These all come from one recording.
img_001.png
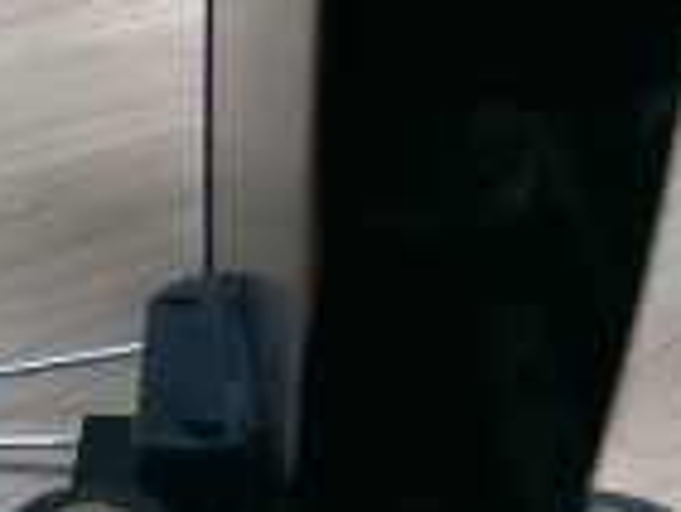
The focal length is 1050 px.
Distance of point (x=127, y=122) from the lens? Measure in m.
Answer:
0.282 meters
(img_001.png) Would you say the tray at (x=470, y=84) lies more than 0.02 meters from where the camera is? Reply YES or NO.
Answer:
YES
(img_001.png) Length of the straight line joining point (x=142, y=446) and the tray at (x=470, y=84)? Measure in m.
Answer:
0.042 meters
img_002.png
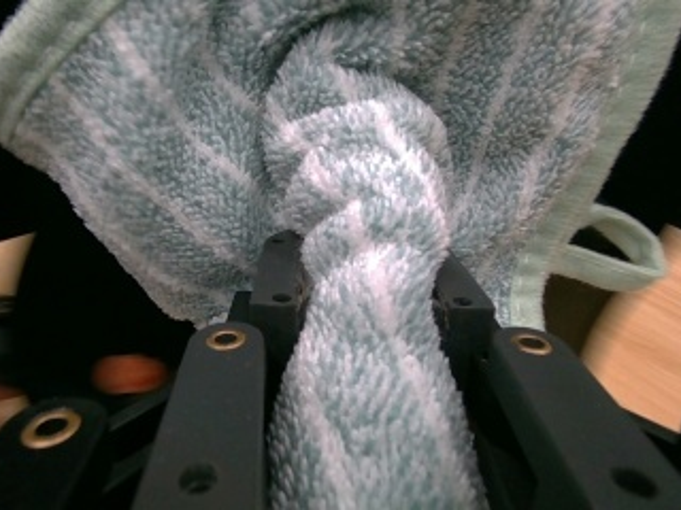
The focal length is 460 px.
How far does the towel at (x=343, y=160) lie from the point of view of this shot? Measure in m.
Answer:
0.087 meters
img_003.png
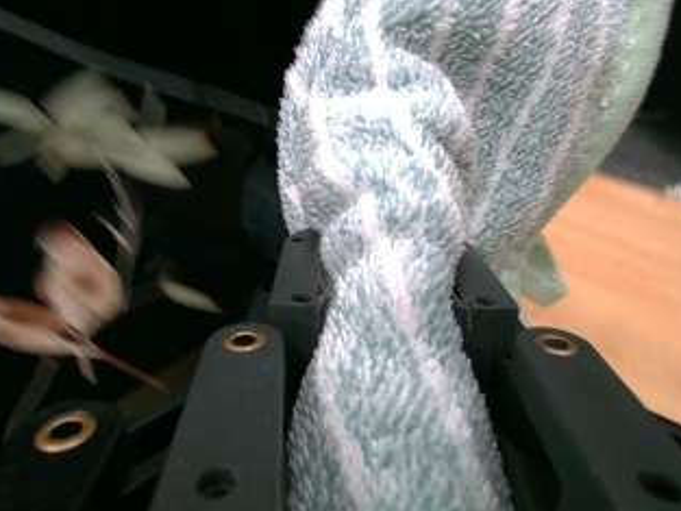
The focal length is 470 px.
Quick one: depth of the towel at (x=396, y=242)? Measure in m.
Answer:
0.081 meters
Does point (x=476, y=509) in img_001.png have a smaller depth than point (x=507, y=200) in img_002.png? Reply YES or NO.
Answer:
YES
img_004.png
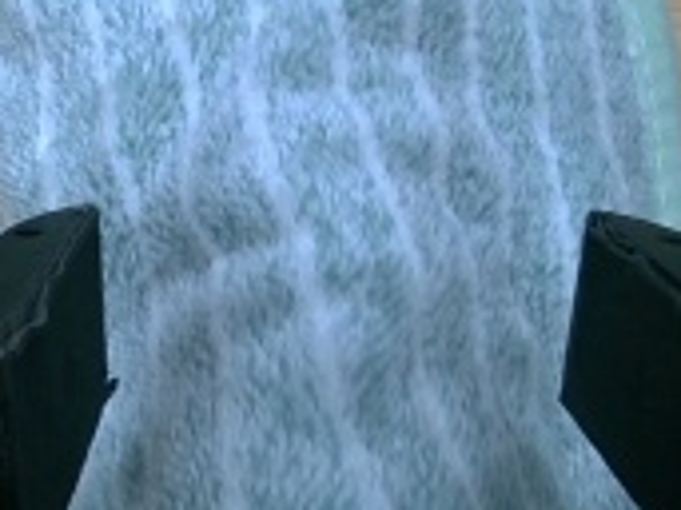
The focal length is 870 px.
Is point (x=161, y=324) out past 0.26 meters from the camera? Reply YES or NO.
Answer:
NO
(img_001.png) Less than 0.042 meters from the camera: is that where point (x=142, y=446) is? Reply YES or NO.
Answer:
NO
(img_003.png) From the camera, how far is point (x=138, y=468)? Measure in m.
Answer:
0.063 meters
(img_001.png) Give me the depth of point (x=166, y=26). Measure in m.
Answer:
0.338 meters
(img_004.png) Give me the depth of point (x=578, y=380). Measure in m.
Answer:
0.098 meters
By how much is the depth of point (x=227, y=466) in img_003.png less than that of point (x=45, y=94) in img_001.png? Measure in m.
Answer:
0.232 meters
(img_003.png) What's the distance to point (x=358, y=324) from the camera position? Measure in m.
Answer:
0.074 meters
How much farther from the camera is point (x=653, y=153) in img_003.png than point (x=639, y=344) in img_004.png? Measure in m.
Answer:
1.374 meters
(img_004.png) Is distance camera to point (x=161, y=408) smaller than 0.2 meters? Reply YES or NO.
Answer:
YES
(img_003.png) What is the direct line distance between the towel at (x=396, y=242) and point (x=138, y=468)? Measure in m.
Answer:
0.051 meters
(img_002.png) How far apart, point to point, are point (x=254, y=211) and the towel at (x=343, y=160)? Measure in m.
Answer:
0.026 meters
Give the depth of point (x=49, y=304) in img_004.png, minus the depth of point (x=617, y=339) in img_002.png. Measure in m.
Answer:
-0.245 meters
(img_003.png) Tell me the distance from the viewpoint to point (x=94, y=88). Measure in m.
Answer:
0.113 meters
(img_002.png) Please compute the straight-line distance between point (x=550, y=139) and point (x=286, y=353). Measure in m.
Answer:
0.080 meters
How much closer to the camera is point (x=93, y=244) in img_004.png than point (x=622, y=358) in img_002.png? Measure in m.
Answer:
0.215 meters
